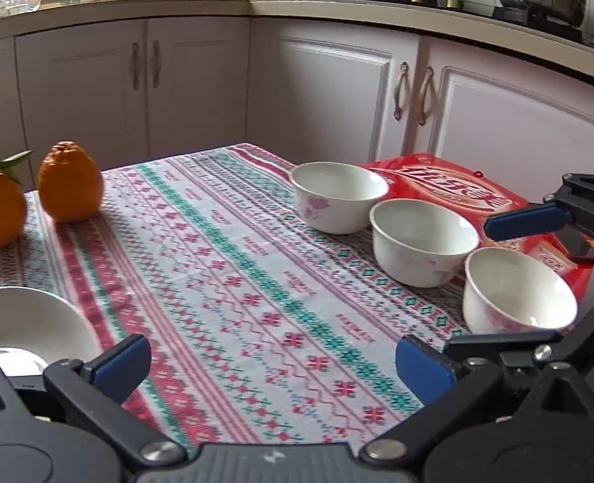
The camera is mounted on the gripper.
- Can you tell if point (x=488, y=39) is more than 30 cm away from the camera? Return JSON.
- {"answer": true}
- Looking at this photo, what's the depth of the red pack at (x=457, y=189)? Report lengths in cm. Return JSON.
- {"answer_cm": 61.5}
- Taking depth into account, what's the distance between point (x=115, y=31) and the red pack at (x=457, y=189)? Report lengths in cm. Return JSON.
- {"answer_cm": 94.6}
